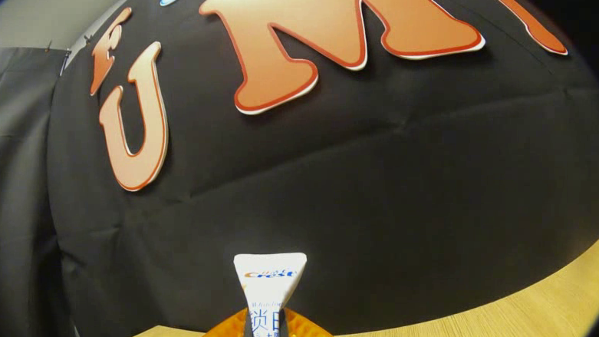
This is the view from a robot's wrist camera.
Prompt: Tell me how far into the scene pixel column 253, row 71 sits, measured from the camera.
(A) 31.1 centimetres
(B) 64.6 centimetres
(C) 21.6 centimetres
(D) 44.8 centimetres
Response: A

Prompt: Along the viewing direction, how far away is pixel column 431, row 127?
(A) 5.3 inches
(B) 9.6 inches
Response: B

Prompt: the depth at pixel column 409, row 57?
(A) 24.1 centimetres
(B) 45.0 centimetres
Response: A

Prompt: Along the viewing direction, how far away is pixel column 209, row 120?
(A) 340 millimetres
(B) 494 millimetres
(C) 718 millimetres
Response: A

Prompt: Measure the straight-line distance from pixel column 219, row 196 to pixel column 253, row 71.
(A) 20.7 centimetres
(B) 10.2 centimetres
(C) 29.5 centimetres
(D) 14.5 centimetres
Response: A

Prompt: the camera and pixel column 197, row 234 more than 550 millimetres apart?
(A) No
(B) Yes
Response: A

